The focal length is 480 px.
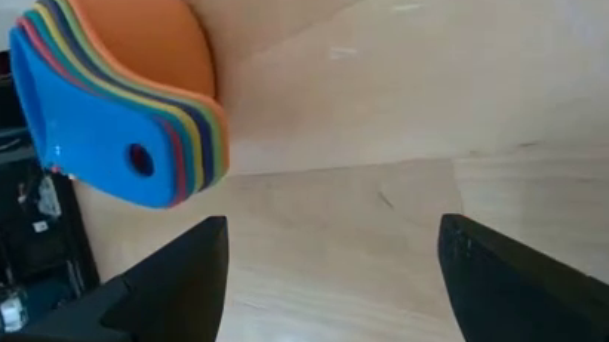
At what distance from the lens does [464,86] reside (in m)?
0.12

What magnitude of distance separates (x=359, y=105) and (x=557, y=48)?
0.06 meters

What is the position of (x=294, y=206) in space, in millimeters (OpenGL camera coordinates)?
(-4, -14, -189)

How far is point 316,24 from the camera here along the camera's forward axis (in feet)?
0.49

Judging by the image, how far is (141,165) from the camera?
0.455 feet

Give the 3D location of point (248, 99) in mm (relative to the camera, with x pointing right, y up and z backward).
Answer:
(-23, 29, -196)

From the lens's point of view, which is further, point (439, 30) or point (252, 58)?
point (252, 58)

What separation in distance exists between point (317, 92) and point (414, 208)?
0.05 metres

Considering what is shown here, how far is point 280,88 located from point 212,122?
0.151 ft

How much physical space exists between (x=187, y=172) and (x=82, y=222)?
51.0 centimetres

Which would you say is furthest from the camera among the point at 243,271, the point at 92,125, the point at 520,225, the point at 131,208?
the point at 131,208

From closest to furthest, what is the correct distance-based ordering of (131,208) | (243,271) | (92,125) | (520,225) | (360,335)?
(520,225)
(92,125)
(360,335)
(243,271)
(131,208)

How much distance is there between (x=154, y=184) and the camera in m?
0.14

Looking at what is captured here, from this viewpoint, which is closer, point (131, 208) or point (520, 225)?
point (520, 225)

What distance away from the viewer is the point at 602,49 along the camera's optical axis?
3.54 inches

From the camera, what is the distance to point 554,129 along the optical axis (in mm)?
101

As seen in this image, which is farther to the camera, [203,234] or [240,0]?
[240,0]

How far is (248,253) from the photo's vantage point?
0.766ft

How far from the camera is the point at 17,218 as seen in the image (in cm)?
56.9

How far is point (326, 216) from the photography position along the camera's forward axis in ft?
0.57

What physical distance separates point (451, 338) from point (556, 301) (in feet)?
0.26

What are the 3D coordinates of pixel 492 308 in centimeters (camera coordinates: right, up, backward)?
(3.2, -2.4, -8.5)

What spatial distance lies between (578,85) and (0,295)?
2.004 ft
